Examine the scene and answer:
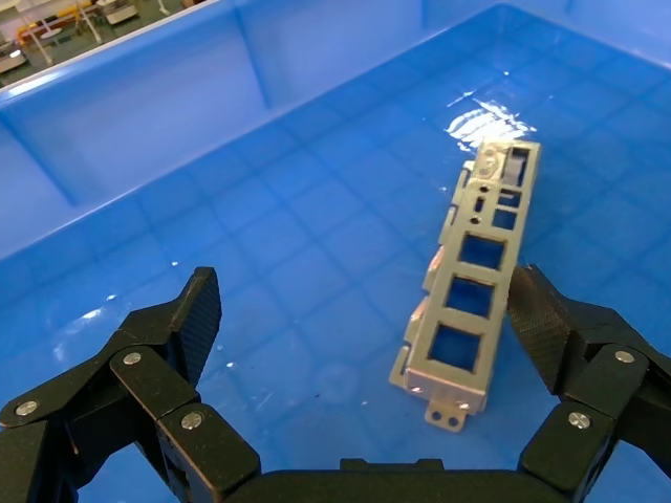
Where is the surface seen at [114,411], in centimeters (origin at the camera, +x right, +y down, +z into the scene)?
(-4.9, 3.6, 10.1)

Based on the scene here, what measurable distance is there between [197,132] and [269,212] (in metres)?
0.074

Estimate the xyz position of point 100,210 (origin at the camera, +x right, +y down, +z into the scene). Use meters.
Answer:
(-0.139, -0.024, 0.268)

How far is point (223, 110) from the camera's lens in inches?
10.71

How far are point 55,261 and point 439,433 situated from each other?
0.219 metres

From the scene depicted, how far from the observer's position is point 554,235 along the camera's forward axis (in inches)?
8.03

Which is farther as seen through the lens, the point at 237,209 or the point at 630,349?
the point at 237,209

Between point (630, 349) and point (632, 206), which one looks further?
point (632, 206)

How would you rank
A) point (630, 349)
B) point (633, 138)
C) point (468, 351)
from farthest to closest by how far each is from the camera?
1. point (633, 138)
2. point (468, 351)
3. point (630, 349)

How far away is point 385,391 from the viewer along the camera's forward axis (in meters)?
0.176

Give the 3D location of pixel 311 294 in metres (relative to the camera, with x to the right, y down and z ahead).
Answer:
(-0.011, 0.020, 0.210)

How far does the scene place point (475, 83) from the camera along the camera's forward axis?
27.7 centimetres

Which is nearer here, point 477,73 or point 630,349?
point 630,349

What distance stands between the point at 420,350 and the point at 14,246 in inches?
9.37

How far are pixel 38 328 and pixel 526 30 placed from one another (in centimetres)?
33.6

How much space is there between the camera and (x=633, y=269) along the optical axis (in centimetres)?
18.7

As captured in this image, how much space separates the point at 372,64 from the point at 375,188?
0.348 ft

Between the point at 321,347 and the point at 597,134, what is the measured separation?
0.179 m

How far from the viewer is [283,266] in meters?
0.223

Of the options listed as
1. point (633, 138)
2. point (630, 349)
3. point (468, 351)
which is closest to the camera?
point (630, 349)

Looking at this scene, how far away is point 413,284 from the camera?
0.203 meters

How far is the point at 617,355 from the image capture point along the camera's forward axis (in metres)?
0.104

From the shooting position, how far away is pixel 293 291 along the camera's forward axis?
0.700ft
